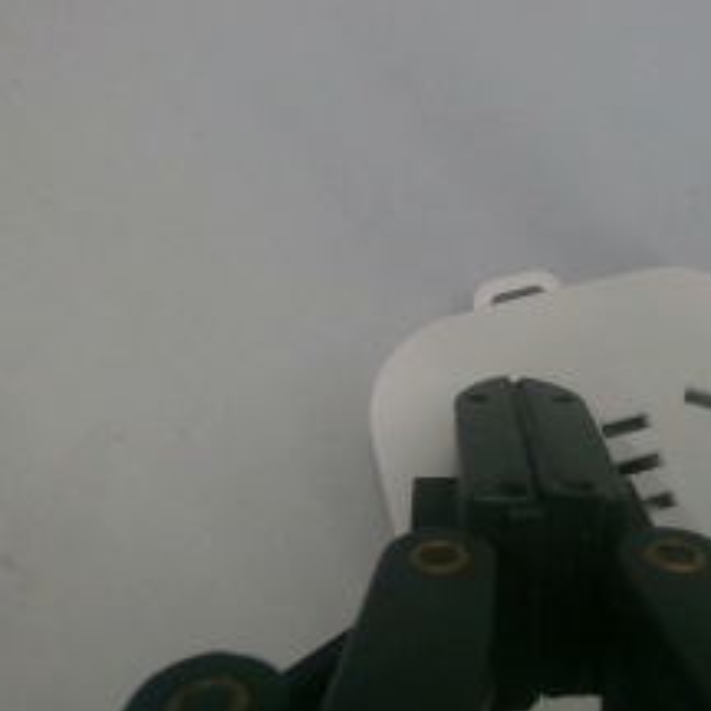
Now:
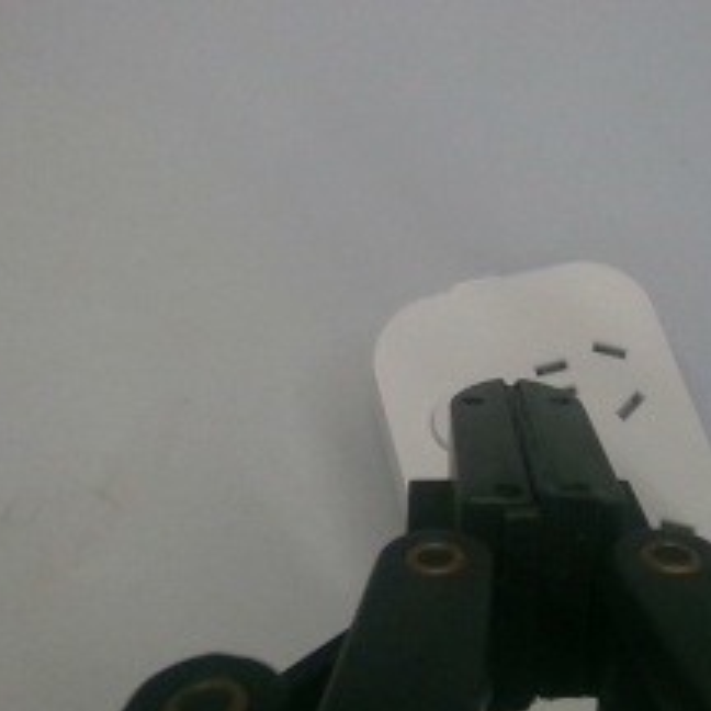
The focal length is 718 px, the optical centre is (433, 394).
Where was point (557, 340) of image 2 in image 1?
[636, 384]
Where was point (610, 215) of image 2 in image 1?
[691, 186]
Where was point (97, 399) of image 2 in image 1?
[1, 430]
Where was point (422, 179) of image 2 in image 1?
[443, 130]
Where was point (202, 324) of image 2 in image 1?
[144, 327]
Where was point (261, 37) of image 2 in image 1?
out of view
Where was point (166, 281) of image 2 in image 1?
[95, 266]
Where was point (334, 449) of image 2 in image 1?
[319, 503]
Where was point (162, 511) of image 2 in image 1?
[89, 587]
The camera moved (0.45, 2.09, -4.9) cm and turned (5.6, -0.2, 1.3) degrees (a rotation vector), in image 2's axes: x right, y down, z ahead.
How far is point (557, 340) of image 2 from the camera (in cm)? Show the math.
In image 1: (636, 384)
Lens distortion: small
With the camera's turn undone = (636, 384) rotated by (-5.6, 0.2, -1.3) degrees = (640, 450)
Shift in y = 450 - 340 = 110 px
Pixels from centre = 450 - 394 = 56 px
Depth = (focal length × move down - pixels from centre × move ahead) / shift = (718 × 2.09 - 56 × (-4.9)) / 110 = (1500.62 - (-274.4)) / 110 = 1775.02 / 110 = 16.1 cm
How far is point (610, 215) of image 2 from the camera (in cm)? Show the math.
In image 1: (691, 186)
Lens distortion: small
With the camera's turn undone = (691, 186) rotated by (-5.6, 0.2, -1.3) degrees = (684, 254)
Shift in x = 684 - 610 = 74 px
Pixels from centre = 684 - 433 = 251 px
Depth = (focal length × move right - pixels from centre × move ahead) / shift = (718 × 0.45 - 251 × (-4.9)) / 74 = (323.1 - (-1229.9)) / 74 = 1553 / 74 = 21.0 cm
